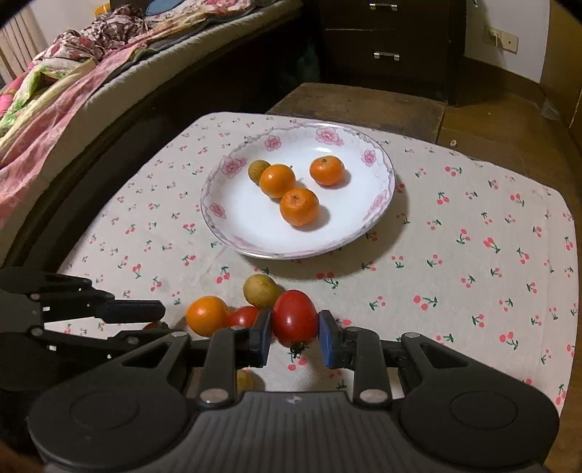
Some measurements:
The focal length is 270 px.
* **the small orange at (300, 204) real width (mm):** 34
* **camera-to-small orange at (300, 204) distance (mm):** 229
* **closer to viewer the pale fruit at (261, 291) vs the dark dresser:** pale fruit
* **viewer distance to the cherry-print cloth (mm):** 201
